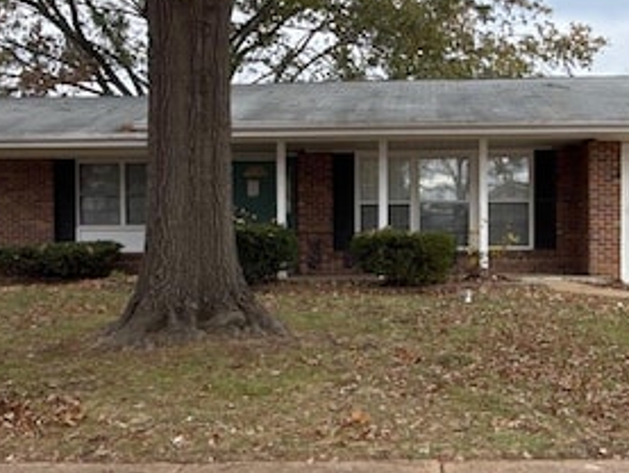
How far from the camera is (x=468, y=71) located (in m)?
22.7

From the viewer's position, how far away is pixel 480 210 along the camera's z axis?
1389 cm

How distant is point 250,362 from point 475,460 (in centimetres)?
290

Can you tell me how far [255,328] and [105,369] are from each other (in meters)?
1.46

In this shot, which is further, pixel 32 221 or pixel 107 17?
pixel 107 17

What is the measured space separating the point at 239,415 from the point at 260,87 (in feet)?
43.0

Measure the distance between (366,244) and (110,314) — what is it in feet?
13.7

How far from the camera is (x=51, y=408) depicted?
619 cm

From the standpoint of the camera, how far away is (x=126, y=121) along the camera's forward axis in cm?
1553

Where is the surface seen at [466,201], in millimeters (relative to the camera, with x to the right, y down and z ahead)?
(2681, -614, 14483)

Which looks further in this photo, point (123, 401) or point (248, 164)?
point (248, 164)

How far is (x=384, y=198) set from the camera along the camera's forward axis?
1413 centimetres

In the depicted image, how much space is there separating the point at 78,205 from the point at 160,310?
810 cm

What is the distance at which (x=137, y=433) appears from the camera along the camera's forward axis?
553cm

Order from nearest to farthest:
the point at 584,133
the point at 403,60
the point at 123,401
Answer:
the point at 123,401
the point at 584,133
the point at 403,60

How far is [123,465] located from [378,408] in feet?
5.92

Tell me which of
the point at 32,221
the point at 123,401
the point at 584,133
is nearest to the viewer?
the point at 123,401

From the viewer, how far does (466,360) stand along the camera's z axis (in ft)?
24.2

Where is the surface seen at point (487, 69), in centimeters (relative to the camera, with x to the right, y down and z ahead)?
(484, -465, 2307)

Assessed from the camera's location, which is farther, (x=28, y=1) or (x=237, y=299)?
(x=28, y=1)

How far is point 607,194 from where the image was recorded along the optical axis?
43.4 ft

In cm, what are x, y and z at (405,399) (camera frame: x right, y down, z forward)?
(68, 120, 613)

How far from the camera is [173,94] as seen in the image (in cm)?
814
